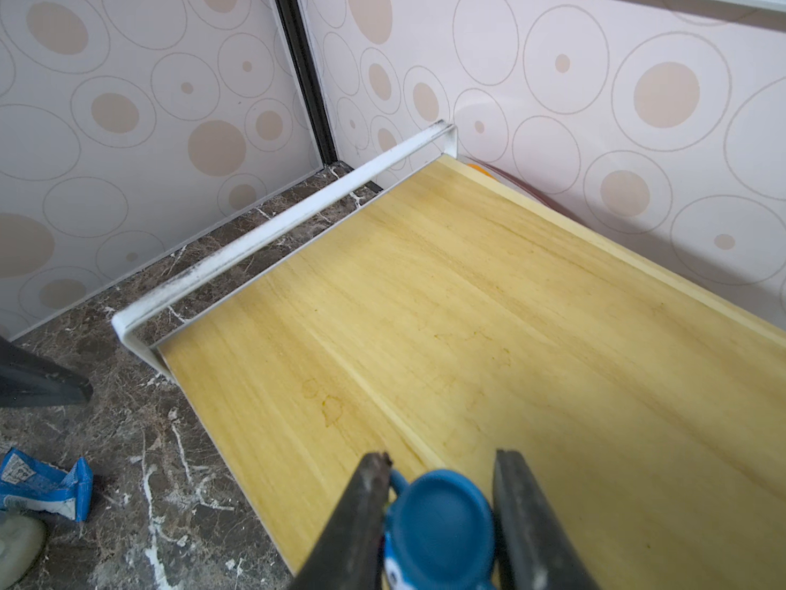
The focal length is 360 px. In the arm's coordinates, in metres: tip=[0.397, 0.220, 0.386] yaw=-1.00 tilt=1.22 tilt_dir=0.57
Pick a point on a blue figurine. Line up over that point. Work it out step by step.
Blue figurine: pixel (440, 526)
Going straight down, the gripper lands at: (443, 507)
Gap right in the picture ≈ -0.001 m
Gap up in the picture ≈ -0.014 m
Picture right, in the arm's axes = (cos(yaw), sin(yaw)) = (cos(-1.00), sin(-1.00)) = (0.540, -0.841)
Picture up, in the arm's axes = (-sin(yaw), cos(yaw)) = (0.841, 0.540)
Move = gap right × picture right + gap up × picture up = -0.001 × (0.540, -0.841) + (-0.014) × (0.841, 0.540) = (-0.012, -0.007) m
New position = tip + move = (0.397, 0.220) + (-0.012, -0.007) = (0.385, 0.213) m
Length of the move = √((-0.012)² + (-0.007)²) = 0.014 m
Lined up already (within 0.02 m)? 0.014 < 0.02, so yes
